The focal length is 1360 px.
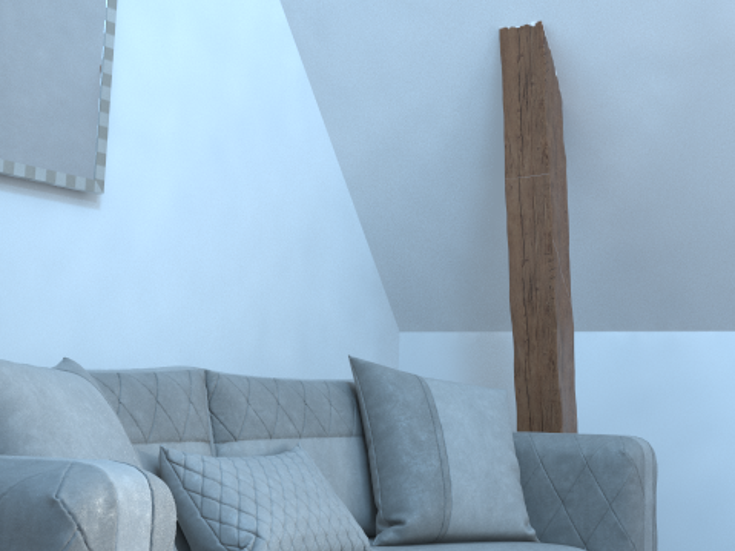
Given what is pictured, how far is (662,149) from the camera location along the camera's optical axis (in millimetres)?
4263

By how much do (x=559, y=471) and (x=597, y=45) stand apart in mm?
1320

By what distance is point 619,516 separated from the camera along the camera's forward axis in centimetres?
366

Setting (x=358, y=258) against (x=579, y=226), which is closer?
(x=579, y=226)

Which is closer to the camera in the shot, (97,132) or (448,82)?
(97,132)

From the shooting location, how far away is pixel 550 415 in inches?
167

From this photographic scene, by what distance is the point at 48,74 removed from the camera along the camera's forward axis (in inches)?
140

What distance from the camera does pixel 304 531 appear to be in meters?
2.94

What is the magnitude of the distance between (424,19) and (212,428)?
1.72 m

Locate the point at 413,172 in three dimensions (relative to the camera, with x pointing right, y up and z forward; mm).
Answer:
(160, 358, 4734)

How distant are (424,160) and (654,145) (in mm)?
832

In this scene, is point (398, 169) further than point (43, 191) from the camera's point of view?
Yes

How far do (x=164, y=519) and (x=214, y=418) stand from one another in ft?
4.12

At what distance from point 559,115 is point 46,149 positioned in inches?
62.9

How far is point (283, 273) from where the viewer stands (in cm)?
454

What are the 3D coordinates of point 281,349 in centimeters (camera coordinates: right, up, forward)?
(-27, -24, 453)

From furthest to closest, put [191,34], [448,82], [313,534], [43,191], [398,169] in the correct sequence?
[398,169] > [448,82] > [191,34] > [43,191] > [313,534]

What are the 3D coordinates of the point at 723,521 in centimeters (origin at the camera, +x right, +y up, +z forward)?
(119, -83, 454)

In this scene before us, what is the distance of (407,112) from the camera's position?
181 inches

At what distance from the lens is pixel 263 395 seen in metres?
3.34

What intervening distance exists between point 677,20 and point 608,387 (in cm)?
142

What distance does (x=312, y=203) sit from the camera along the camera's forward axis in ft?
15.4

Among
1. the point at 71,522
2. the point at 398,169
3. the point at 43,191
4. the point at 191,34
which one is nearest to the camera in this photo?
the point at 71,522
